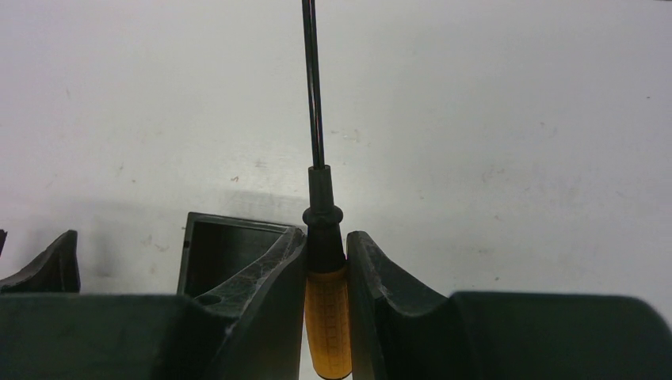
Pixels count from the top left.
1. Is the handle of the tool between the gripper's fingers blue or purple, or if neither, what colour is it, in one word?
Orange
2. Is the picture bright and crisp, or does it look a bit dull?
It looks a bit dull and soft, with dim light and faint shading across the pale surface.
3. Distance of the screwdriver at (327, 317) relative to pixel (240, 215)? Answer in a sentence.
The distance from pixel (240, 215) to the screwdriver at (327, 317) is 12.7 in.
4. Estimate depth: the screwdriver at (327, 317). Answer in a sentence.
In camera coordinates, the screwdriver at (327, 317) has a depth of 5.6 in.
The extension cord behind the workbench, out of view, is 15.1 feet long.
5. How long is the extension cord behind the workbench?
15.1 feet
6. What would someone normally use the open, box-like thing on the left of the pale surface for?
An open box or tray like that is normally used for holding things.
